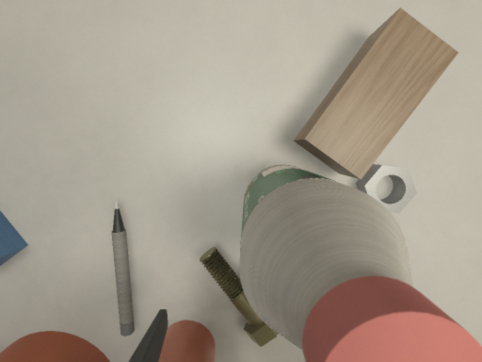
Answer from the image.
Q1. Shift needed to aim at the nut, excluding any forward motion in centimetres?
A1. Move 11.9 cm to the right and 4.9 cm up to align with the nut.

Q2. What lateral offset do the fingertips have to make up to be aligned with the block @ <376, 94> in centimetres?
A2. 8.3 cm to the right, roughly.

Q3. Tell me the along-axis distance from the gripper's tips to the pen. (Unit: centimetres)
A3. About 6.3 cm, forward only.

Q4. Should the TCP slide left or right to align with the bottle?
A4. Confirmed: right.

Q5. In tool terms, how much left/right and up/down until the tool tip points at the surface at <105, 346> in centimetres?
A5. You'd go 11.1 cm to the left and 8.8 cm down.

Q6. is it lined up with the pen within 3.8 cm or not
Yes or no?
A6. no

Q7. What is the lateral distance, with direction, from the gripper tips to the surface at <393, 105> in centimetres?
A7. Estimate: 9.4 cm to the right.

